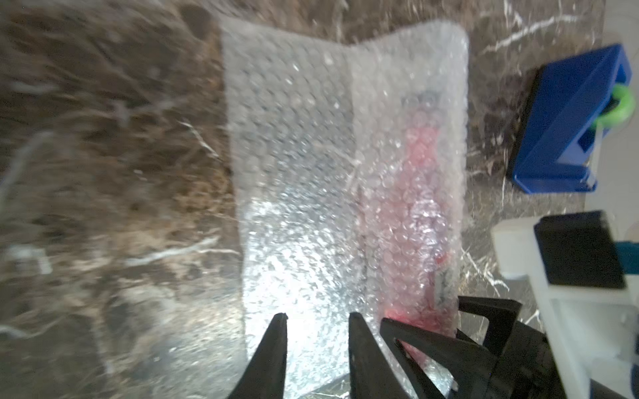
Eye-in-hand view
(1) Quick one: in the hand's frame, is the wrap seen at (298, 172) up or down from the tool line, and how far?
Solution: 31 millimetres up
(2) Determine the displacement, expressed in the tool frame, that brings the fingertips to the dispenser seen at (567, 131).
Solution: 281 millimetres to the right; 39 millimetres up; 193 millimetres forward
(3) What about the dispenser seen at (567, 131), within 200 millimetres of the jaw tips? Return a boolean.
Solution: False
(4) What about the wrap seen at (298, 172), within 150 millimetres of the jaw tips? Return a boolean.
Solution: True
